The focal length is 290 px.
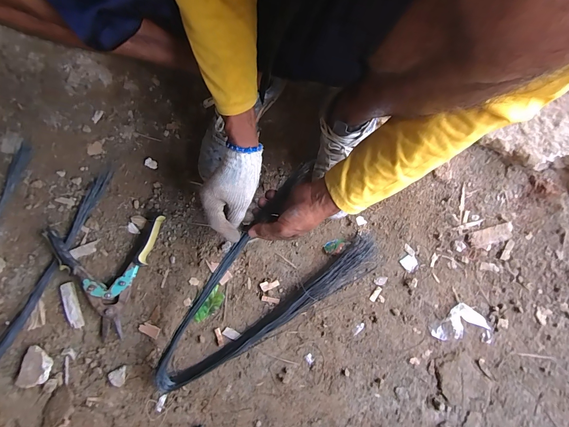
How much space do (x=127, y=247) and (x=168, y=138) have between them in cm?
23.9

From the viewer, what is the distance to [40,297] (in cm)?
54.6

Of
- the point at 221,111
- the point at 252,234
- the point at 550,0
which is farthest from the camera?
the point at 252,234

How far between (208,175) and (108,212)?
0.22 m

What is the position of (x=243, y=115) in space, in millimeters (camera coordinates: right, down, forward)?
(-55, -132, 392)

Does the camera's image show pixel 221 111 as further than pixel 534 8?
Yes

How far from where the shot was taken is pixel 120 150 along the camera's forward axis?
0.61 metres

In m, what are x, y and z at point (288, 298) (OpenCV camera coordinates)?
(0.008, 0.161, 0.551)

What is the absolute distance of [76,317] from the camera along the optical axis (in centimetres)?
54.0

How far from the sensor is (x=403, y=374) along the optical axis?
1.721ft

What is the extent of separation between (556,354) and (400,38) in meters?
0.67

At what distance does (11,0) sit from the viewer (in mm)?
280

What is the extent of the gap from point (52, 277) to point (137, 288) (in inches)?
6.33

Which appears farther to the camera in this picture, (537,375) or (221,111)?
(537,375)

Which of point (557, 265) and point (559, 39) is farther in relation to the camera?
point (557, 265)

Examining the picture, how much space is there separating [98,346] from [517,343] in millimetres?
779

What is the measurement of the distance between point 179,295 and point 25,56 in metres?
0.57

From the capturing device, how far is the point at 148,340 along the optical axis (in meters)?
0.53

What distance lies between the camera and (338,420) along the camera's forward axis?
1.629 ft

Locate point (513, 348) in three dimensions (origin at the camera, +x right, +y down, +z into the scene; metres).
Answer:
(0.429, 0.253, 0.543)

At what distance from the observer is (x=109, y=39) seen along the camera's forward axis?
31.9 cm

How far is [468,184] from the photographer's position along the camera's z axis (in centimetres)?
59.7

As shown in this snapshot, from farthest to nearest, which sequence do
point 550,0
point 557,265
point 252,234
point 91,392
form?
1. point 557,265
2. point 91,392
3. point 252,234
4. point 550,0
